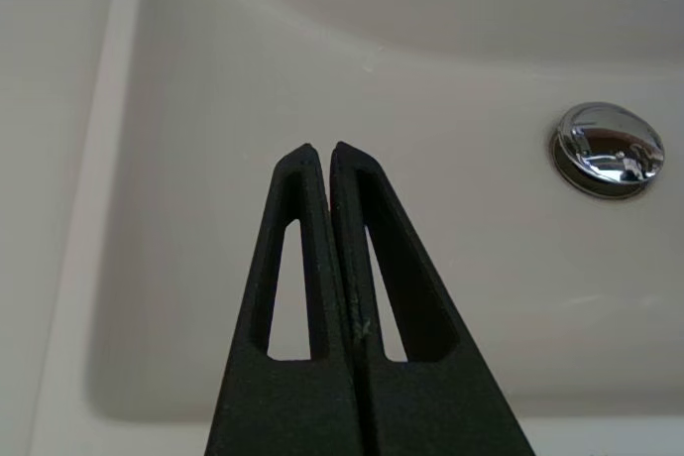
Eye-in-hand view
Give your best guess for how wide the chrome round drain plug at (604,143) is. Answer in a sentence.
The true width of the chrome round drain plug at (604,143) is 70mm.
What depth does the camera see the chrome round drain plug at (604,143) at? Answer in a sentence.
Seen from the camera, the chrome round drain plug at (604,143) lies at a depth of 434mm.
